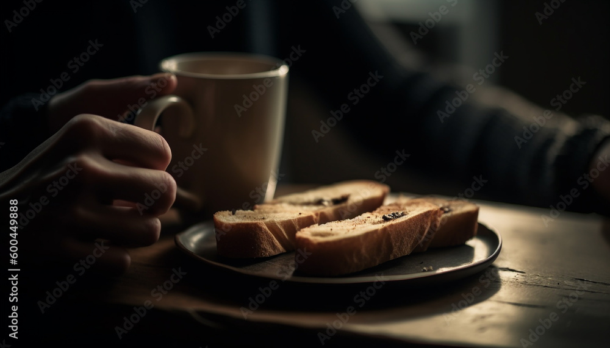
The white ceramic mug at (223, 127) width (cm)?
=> The span of the white ceramic mug at (223, 127) from edge to edge is 9.9 centimeters.
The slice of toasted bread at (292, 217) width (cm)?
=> The span of the slice of toasted bread at (292, 217) from edge to edge is 3.3 centimeters.
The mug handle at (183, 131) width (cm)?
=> The span of the mug handle at (183, 131) from edge to edge is 3.9 centimeters.
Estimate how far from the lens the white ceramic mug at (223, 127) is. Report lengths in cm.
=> The distance between the lens and the white ceramic mug at (223, 127) is 46.6 centimeters.
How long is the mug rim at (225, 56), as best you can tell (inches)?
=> The real-world length of the mug rim at (225, 56) comes to approximately 3.7 inches.
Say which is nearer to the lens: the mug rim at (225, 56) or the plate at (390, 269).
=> Of the mug rim at (225, 56) and the plate at (390, 269), nearest the camera position is the plate.
